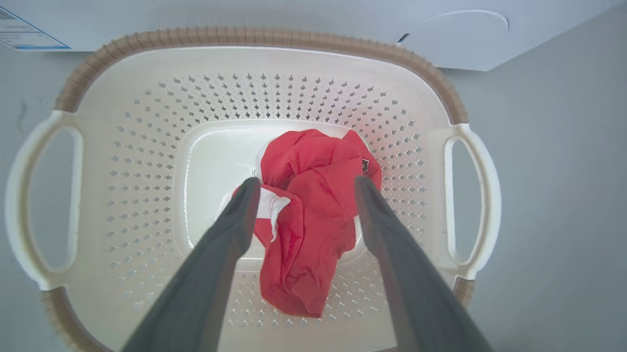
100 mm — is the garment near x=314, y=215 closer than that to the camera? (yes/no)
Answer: No
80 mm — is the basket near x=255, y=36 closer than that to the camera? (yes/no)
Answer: No
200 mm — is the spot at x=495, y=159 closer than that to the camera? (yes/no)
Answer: No
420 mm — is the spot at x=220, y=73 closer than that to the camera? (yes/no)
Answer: Yes
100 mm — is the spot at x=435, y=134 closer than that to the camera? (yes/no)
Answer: No
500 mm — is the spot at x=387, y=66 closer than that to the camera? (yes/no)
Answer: Yes
